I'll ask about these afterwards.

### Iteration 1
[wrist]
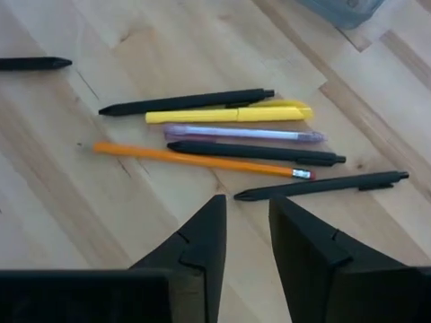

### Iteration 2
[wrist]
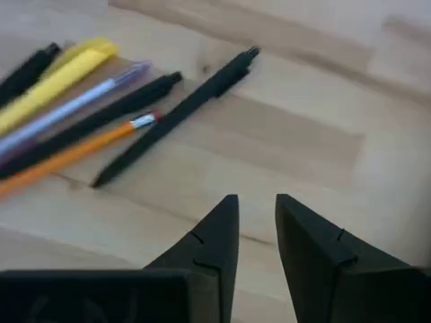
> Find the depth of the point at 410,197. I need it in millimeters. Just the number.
212
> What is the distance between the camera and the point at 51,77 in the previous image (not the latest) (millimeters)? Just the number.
252
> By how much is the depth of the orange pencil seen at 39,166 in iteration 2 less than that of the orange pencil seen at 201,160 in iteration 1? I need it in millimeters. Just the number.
32
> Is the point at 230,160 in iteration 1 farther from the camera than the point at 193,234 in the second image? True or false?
true
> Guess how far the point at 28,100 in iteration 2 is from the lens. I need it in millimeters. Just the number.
197
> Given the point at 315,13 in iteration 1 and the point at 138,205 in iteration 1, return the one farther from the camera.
point at 315,13 in iteration 1
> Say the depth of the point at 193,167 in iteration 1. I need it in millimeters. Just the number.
238
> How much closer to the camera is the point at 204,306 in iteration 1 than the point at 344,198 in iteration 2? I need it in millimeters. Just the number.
159
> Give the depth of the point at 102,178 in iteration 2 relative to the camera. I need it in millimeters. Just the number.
205
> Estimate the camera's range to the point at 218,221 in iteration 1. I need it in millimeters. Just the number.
82
